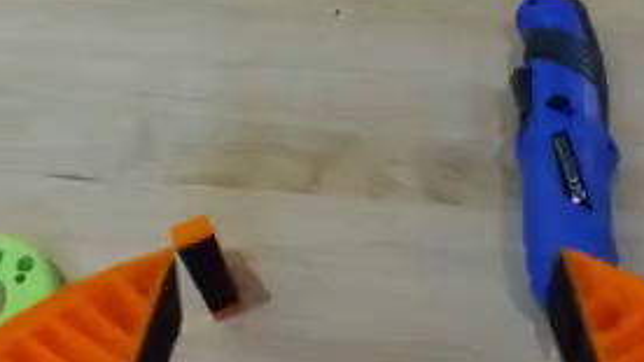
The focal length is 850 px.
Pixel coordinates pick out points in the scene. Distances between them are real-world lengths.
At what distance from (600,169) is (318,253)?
0.534 feet

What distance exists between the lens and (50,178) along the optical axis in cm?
53.2

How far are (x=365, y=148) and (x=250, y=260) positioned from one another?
9.9 cm

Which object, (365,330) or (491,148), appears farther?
(491,148)

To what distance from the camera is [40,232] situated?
513 mm

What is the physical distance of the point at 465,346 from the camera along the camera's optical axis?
0.452m

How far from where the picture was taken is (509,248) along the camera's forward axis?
479 millimetres

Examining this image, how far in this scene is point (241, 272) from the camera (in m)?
0.488

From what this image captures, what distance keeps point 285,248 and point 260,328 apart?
0.050 metres

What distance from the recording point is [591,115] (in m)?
0.473

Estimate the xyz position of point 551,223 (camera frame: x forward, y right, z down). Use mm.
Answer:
(440, 120, 22)

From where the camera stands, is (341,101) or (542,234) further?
(341,101)

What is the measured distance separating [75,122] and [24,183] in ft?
0.168

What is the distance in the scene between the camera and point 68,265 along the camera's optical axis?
1.637ft

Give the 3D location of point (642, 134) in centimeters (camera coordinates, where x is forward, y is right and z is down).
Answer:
(51.0, 19.3, -2.8)

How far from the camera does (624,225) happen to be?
48.0cm
